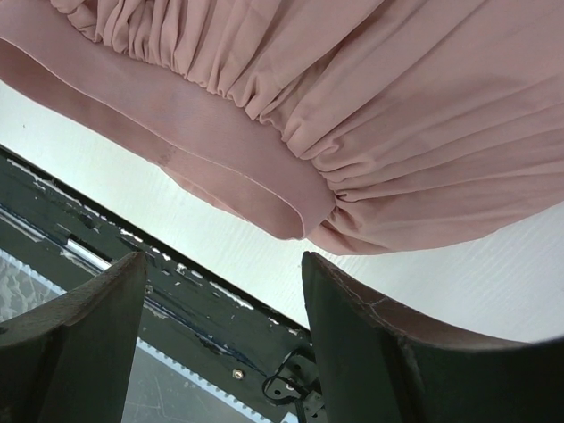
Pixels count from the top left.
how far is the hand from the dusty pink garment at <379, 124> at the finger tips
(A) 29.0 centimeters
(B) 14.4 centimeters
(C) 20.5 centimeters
(B)

